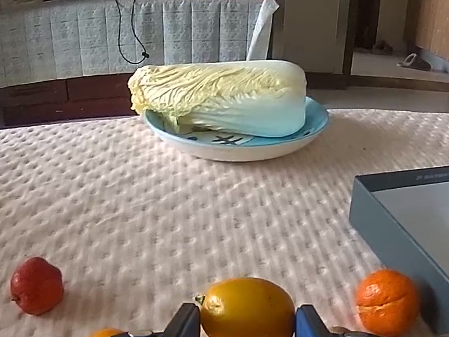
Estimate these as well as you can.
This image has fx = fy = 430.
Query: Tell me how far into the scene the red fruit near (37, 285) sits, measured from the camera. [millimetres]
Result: 243 mm or so.
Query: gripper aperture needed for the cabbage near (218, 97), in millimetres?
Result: That'd be about 75 mm.
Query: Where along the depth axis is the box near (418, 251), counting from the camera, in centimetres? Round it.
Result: Maybe 26 cm.
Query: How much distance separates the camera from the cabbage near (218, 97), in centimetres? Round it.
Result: Approximately 44 cm.
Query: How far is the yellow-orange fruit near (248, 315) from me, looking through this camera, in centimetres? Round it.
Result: 15 cm, roughly.
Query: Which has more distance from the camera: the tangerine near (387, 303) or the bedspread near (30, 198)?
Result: Looks like the bedspread.
